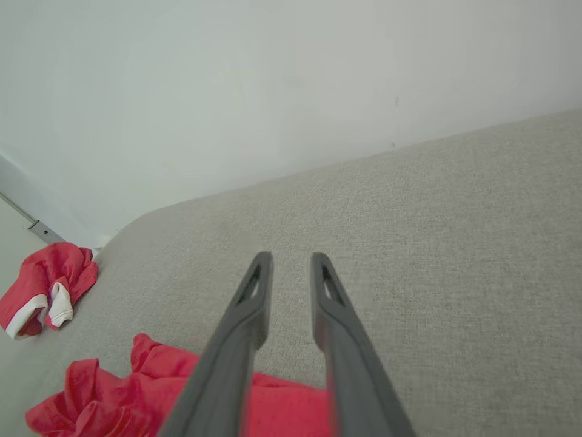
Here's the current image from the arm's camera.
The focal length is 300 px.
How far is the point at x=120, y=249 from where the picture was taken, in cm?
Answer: 51.2
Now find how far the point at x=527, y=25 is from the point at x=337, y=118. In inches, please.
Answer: 11.7
